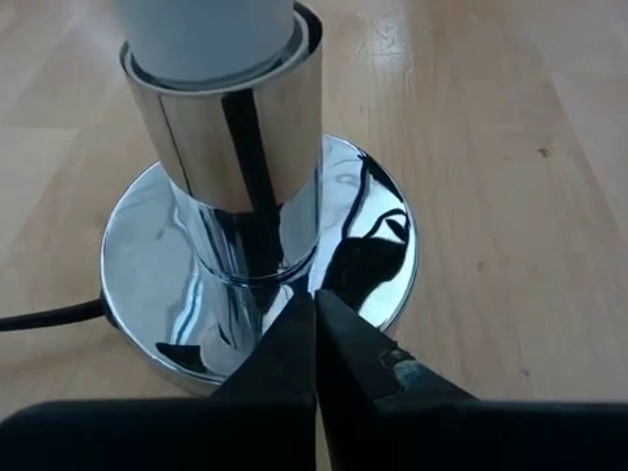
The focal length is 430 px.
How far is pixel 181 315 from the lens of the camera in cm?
11.9

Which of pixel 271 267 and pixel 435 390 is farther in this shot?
pixel 271 267

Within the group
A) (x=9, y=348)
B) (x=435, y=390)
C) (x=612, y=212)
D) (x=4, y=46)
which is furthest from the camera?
(x=4, y=46)

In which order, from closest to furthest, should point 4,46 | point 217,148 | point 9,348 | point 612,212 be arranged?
point 217,148 < point 9,348 < point 612,212 < point 4,46

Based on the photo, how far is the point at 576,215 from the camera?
0.155m

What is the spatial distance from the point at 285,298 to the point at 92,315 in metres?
0.058

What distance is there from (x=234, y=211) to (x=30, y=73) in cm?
17.0

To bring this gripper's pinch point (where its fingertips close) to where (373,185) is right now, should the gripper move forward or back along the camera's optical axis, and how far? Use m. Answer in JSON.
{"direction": "forward", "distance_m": 0.040}

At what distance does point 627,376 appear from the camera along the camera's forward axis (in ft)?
0.396

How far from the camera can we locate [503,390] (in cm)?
11.6

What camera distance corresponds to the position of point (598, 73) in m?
0.208

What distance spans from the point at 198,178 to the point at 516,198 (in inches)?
4.64

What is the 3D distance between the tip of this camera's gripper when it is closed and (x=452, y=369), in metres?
0.042

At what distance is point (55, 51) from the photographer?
207mm

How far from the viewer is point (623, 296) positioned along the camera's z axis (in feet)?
0.446

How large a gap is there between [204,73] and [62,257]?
0.095 meters

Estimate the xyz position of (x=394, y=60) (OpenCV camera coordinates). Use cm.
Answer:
(3.8, -8.5, 21.0)

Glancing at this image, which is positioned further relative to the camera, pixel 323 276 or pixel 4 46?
pixel 4 46

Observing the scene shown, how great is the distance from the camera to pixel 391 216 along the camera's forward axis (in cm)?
14.3

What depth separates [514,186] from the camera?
0.533 ft

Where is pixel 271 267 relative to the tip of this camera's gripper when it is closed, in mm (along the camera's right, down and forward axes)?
(-12, -11, 10)

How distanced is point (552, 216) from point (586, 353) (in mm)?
50

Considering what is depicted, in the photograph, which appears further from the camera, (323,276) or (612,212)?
(612,212)

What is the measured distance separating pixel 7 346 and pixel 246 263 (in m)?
0.075

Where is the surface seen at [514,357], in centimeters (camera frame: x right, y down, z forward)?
(5.5, 3.4, 12.2)

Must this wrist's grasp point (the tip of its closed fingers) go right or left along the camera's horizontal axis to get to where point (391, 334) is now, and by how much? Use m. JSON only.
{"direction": "right", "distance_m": 0.022}

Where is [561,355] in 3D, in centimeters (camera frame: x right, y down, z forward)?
(6.9, 3.3, 12.3)
